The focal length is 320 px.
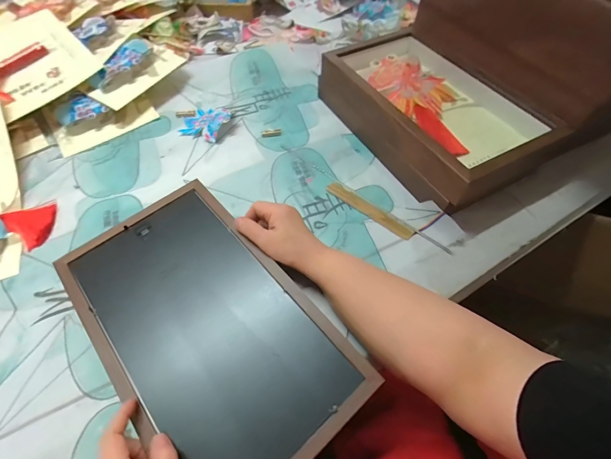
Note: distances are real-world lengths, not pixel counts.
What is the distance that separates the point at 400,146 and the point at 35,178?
581mm

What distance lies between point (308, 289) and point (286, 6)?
851 mm

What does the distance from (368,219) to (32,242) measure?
0.476 m

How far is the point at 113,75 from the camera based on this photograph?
597 mm

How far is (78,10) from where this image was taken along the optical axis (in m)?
0.671

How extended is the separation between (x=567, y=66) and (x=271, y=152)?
411mm

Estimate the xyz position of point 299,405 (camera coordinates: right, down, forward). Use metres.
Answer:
(-0.006, 0.165, 0.302)

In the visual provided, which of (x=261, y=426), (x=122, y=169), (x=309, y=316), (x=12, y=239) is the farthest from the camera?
(x=122, y=169)

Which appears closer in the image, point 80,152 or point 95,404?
point 95,404

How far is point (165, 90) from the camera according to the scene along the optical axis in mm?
631

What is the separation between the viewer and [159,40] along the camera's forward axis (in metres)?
0.708

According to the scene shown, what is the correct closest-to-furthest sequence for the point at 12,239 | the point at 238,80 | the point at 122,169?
the point at 12,239
the point at 122,169
the point at 238,80

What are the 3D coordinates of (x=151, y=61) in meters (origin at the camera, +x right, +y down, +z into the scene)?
(-0.305, -0.332, 0.640)

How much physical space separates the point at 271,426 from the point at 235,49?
76.3cm

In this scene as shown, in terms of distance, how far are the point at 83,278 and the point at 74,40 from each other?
1.635 ft

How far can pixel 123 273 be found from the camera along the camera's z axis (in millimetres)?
382

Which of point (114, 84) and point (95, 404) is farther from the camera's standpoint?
point (114, 84)

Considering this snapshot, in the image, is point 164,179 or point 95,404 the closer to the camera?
point 95,404

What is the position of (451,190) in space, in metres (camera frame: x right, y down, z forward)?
(0.190, -0.050, 0.419)

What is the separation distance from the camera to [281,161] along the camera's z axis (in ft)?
1.779

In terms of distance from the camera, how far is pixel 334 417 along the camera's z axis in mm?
296

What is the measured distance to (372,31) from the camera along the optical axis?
2.576 ft

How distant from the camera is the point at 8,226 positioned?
459 millimetres
